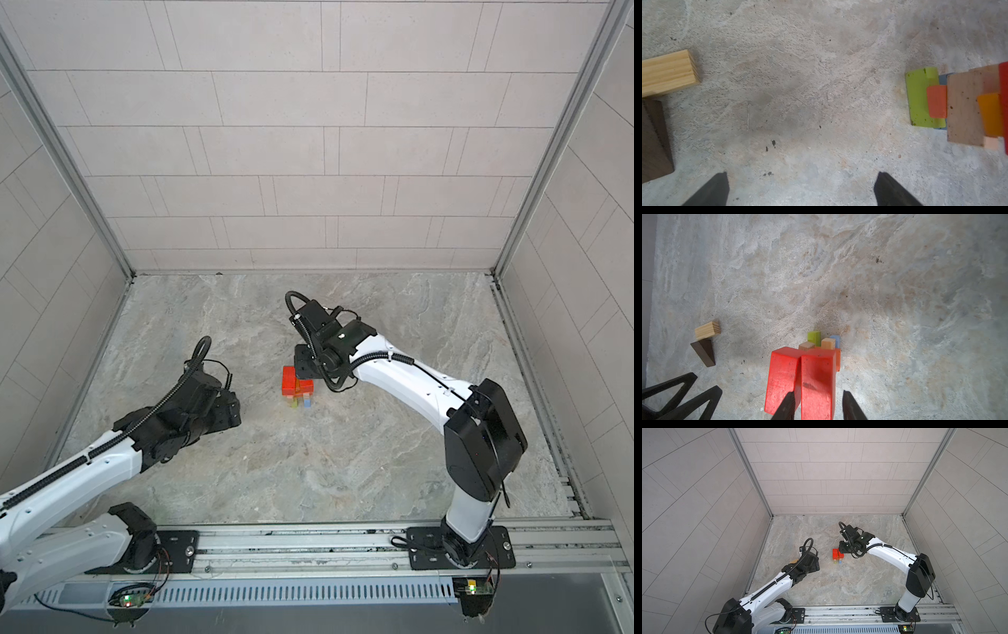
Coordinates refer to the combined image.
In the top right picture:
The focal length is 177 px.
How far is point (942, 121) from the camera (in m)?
0.178
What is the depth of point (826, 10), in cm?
21.0
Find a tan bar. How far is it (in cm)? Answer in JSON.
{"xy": [964, 109], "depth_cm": 15.3}
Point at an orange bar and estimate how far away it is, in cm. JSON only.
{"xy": [989, 113], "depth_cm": 13.1}
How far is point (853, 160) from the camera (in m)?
0.190
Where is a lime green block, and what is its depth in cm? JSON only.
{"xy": [918, 100], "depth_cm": 19.8}
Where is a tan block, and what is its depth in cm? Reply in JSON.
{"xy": [653, 75], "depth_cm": 15.0}
